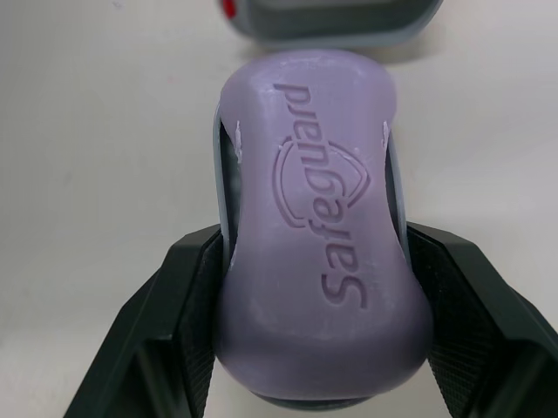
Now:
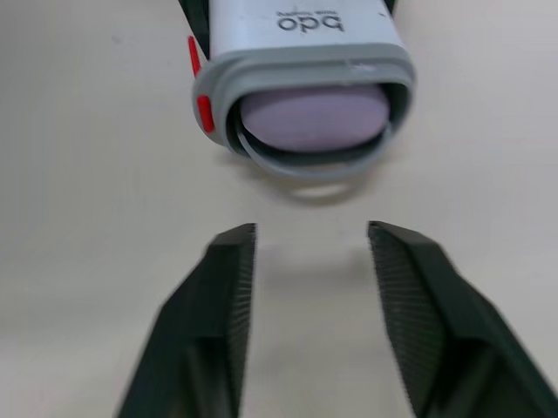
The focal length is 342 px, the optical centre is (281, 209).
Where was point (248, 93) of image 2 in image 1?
moved
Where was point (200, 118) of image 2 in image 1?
moved
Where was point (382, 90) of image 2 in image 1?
moved
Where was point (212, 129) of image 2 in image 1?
moved
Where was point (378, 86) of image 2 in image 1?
moved
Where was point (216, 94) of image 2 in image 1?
moved
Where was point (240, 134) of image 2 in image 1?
moved
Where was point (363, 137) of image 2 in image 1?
moved
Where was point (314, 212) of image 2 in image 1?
hidden
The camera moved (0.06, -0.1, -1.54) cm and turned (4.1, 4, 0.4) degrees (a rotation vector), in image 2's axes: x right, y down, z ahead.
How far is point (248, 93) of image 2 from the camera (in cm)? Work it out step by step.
Match in image 1: it moved, so can't triangulate
Depth ≈ 11.2 cm
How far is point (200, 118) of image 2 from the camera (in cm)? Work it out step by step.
Match in image 1: it moved, so can't triangulate
Depth ≈ 12.1 cm
